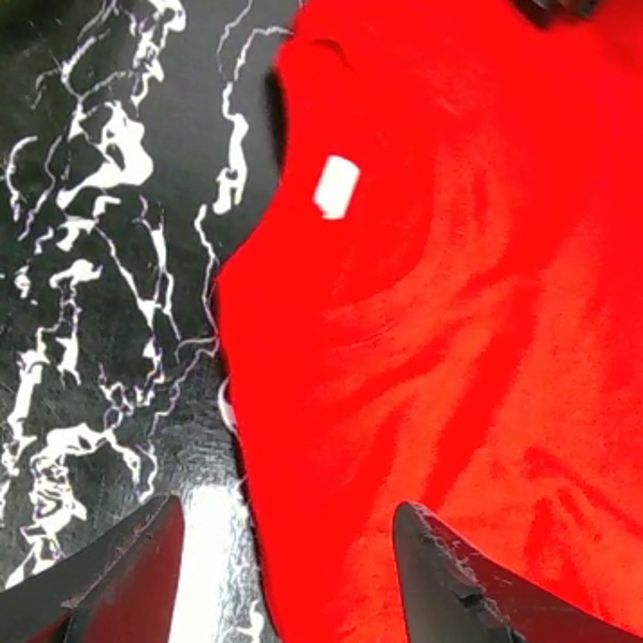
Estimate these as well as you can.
[request] If the photo were flipped horizontally, which side would the red cloth seen at (x=571, y=330) be on, right or left?
A: left
B: right
[reply] A
[request] If the robot turned its wrist camera as little as possible so that the red cloth seen at (x=571, y=330) ended up dead centre, would it turn left or right?
A: right
B: left
[reply] A
